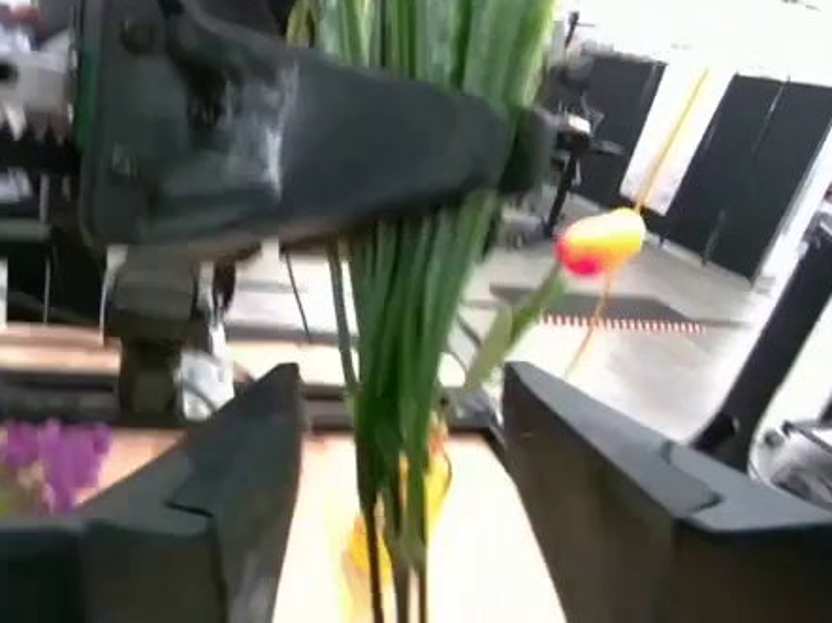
how much distance between gripper fingers and the orange-yellow tulip @ (x=599, y=243)

Approximately 259 mm.

How far is the purple sprig @ (x=51, y=452) from my fingertips?

Approximately 440 mm.

